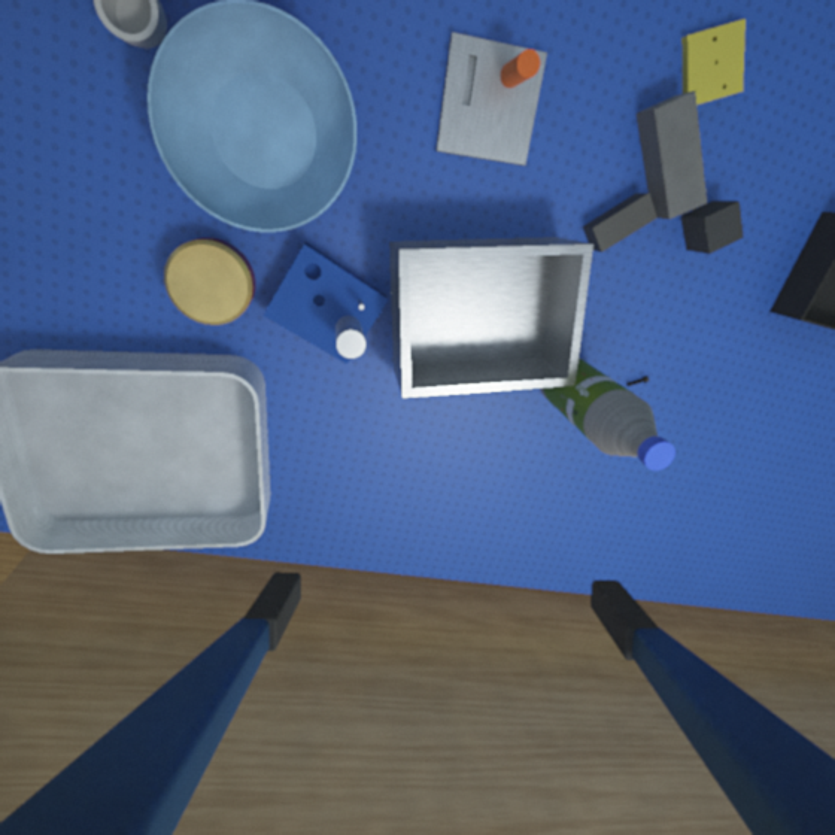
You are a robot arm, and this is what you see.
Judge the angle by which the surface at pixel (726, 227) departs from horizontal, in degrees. About 0 degrees.
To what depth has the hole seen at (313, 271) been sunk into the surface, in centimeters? About 1.4 centimeters.
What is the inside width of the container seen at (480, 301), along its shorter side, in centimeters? About 13.3 centimeters.
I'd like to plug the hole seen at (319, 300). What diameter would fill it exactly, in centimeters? About 1.2 centimeters.
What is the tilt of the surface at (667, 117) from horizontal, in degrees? About 0 degrees.
